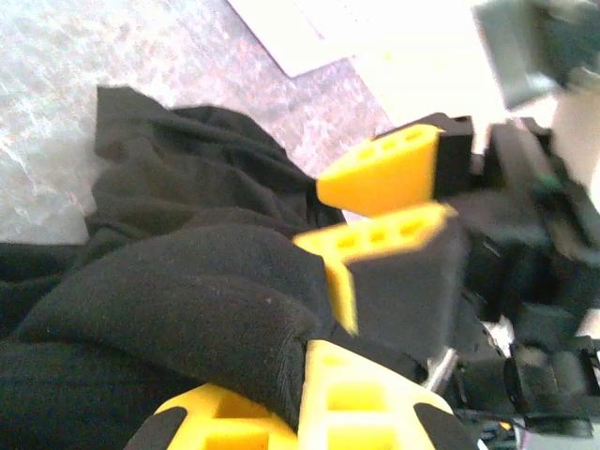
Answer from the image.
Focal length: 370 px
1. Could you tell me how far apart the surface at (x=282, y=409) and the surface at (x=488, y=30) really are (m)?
Roughly 0.110 m
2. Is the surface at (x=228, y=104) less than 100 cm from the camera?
Yes
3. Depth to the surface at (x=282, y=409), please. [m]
Roughly 0.065 m
